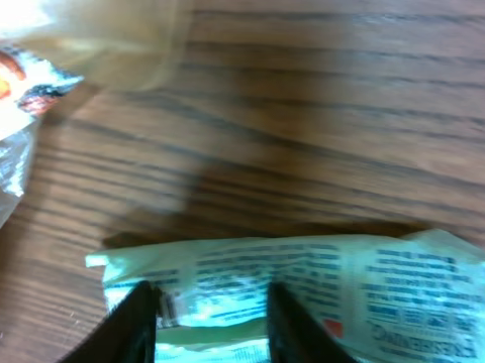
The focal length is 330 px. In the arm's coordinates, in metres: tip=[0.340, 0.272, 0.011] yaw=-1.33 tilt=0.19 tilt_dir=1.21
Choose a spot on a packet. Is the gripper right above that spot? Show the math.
Packet: at (412, 296)
Spot straight below the gripper: (219, 299)
Offset right in the image ≈ 0.054 m
Offset up in the image ≈ 0.004 m
Image right, in the arm's axes = (cos(yaw), sin(yaw)) = (cos(-1.33), sin(-1.33)) = (0.238, -0.971)
Image up, in the arm's axes = (-sin(yaw), cos(yaw)) = (0.971, 0.238)
Move = offset right × image right + offset up × image up = 0.054 × (0.238, -0.971) + 0.004 × (0.971, 0.238) = (0.017, -0.051) m
New position = tip + move = (0.340, 0.272) + (0.017, -0.051) = (0.357, 0.221) m
Length of the move = √(0.017² + (-0.051)²) = 0.054 m
Lined up (within 0.02 m)? 0.054 ≥ 0.02, so no
